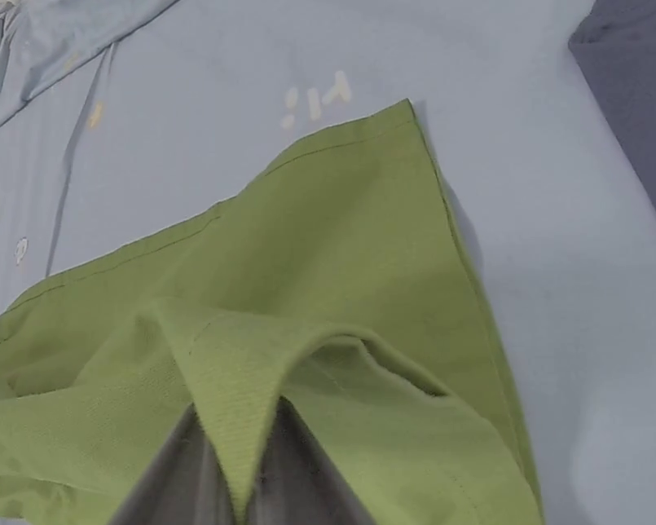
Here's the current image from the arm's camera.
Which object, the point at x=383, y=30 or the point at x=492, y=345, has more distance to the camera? point at x=383, y=30
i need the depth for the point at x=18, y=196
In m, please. 0.468
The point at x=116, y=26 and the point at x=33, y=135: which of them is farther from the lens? point at x=33, y=135
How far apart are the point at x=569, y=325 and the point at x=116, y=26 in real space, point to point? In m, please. 0.543
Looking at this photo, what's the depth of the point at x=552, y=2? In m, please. 0.190
